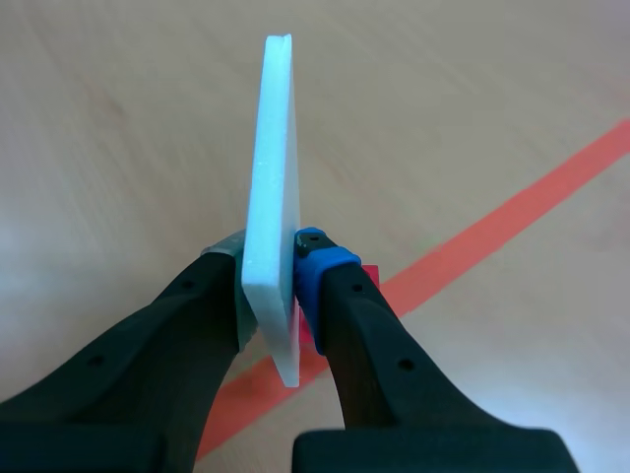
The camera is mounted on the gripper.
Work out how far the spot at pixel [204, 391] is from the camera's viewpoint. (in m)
0.094 meters.
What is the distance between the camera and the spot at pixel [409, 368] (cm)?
6.8 centimeters.
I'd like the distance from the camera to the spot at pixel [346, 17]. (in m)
0.359 meters.
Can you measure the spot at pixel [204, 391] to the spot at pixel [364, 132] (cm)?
22.1 centimeters.
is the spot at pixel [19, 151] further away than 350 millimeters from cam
Nope.
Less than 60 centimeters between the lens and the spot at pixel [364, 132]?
Yep.
